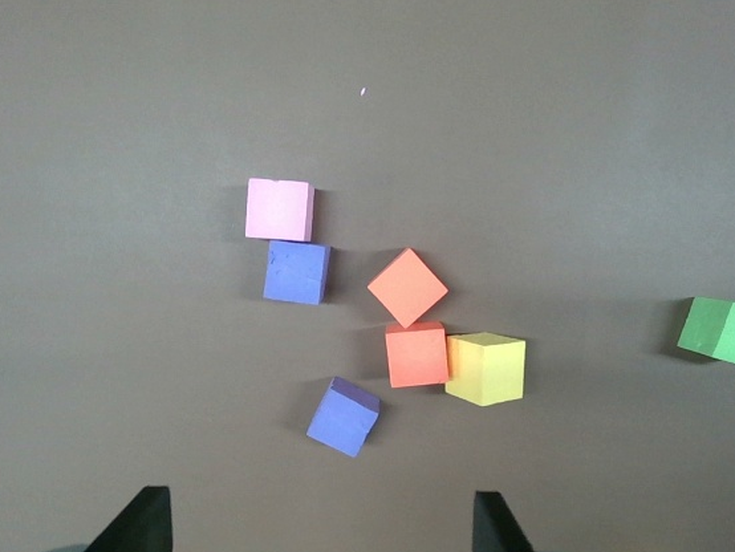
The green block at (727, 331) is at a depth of 53.0cm.
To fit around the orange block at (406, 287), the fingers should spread 5.9cm.
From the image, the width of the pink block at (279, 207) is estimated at 6.7cm.
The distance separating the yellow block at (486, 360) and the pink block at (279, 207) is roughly 26.3cm.
